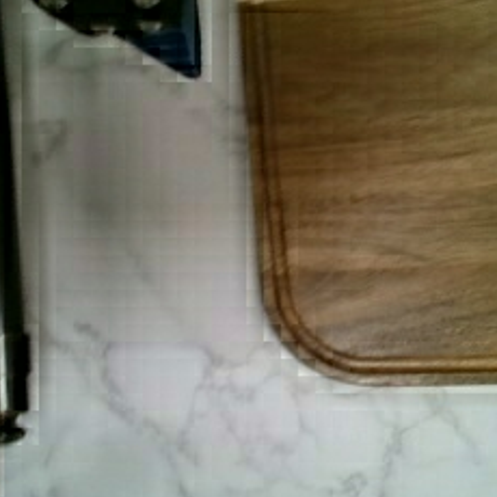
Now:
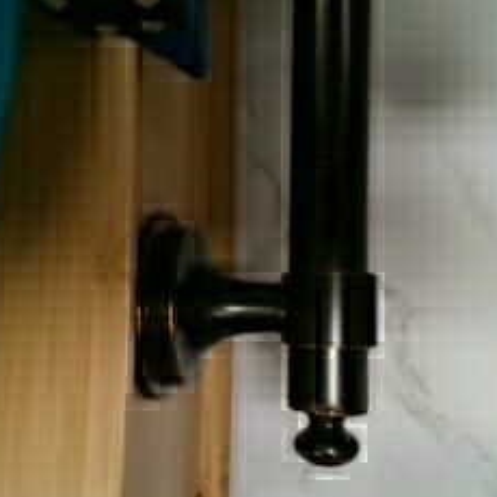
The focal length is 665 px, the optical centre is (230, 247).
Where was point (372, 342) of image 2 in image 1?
[29, 371]
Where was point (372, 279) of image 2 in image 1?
[24, 336]
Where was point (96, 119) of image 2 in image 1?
out of view
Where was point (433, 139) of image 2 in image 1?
[115, 228]
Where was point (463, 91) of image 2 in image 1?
[131, 196]
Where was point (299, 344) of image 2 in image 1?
out of view
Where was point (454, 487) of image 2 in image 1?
[141, 455]
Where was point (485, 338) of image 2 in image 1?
[154, 356]
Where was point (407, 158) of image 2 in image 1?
[99, 242]
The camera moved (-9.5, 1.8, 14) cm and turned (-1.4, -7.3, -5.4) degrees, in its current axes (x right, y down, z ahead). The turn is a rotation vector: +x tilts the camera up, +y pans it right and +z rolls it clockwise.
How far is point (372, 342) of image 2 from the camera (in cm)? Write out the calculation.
Same point in image 1: (29, 371)
Lens distortion: small
Without the rotation = (29, 371) rotated by (1.4, 7.3, 5.4) degrees = (109, 336)
Shift in x = 109 - 372 = -263 px
Pixels from centre = 109 - 230 = -121 px
Depth = (focal length × move right - pixels from centre × move ahead) / shift = (665 × (-9.5) - (-121) × 14) / (-263) = (-6317.5 - (-1694)) / (-263) = -4623.5 / (-263) = 17.6 cm
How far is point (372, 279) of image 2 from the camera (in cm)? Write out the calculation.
Same point in image 1: (24, 336)
Lens distortion: small
Without the rotation = (24, 336) rotated by (1.4, 7.3, 5.4) degrees = (108, 302)
Shift in x = 108 - 372 = -264 px
Pixels from centre = 108 - 230 = -122 px
Depth = (focal length × move right - pixels from centre × move ahead) / shift = (665 × (-9.5) - (-122) × 14) / (-264) = (-6317.5 - (-1708)) / (-264) = -4609.5 / (-264) = 17.5 cm
